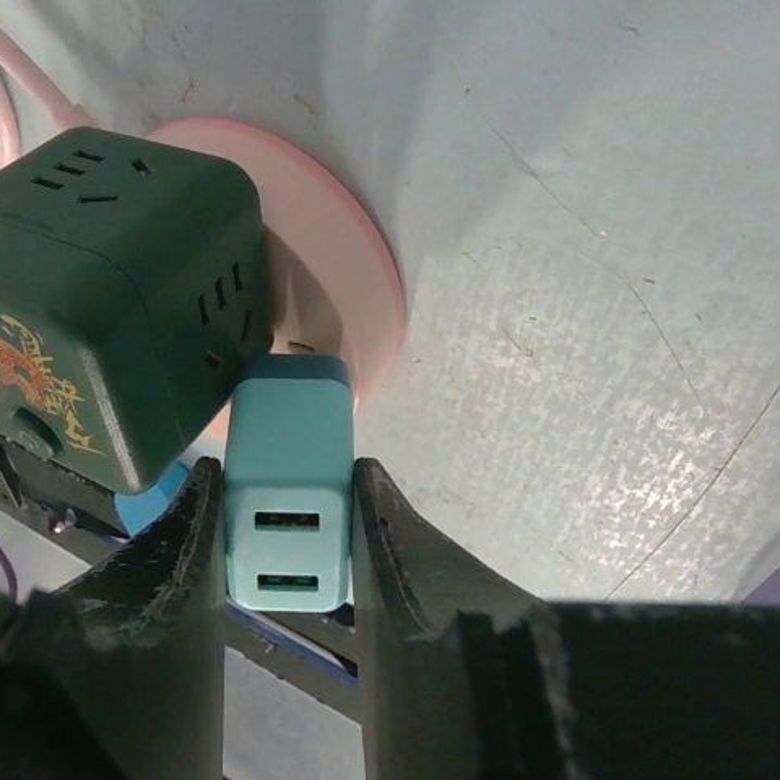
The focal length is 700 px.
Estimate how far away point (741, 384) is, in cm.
15.9
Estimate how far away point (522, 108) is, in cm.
14.3
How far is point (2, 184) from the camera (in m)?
0.145
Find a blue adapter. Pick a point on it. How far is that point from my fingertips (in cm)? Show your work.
Where the fingertips would meet: pixel (293, 475), depth ≈ 14.9 cm
Blue adapter: pixel (288, 455), depth ≈ 13.8 cm
Forward = object depth - fingertip depth = 13.8 - 14.9 = -1.1 cm
Right of the fingertips ≈ -0.1 cm
Down from the fingertips ≈ -0.5 cm
Total distance = √(forward² + right² + down²) = √((-1.1)² + (-0.1)² + (-0.5)²) = 1.2 cm
